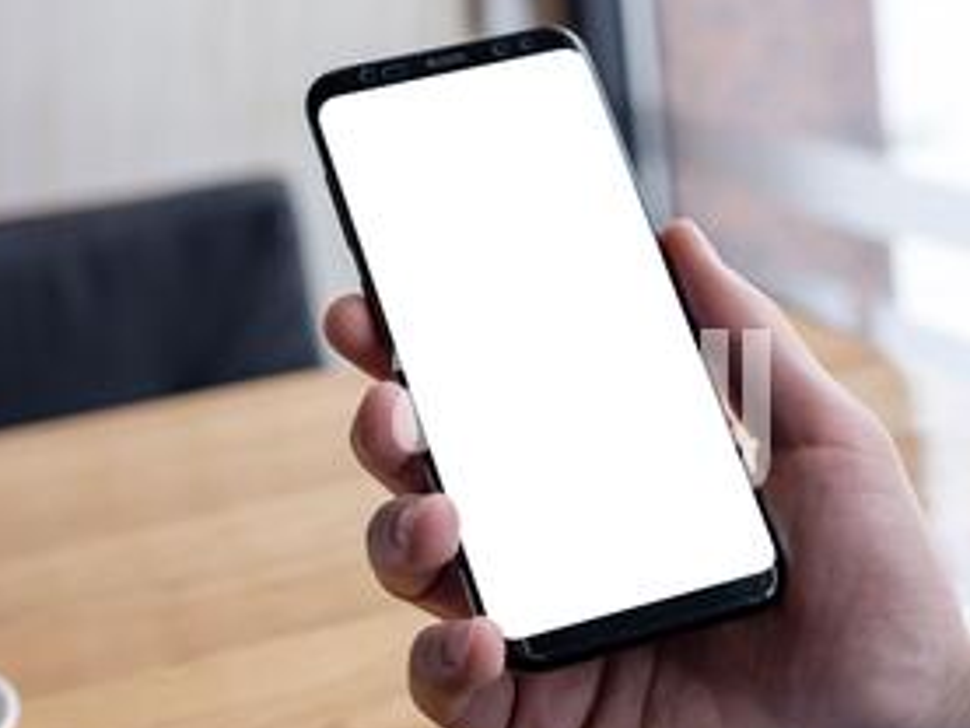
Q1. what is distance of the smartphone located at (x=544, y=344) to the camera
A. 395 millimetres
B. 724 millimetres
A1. B.

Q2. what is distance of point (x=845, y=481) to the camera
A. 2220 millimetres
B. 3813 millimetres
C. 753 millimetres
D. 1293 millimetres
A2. C.

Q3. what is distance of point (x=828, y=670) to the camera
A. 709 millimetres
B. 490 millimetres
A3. A.

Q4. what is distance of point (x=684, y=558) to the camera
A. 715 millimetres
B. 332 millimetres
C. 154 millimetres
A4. A.

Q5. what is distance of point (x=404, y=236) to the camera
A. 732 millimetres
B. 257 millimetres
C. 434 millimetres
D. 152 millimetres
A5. A.

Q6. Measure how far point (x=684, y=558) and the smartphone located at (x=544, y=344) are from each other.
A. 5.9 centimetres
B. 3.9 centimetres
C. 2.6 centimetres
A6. A.

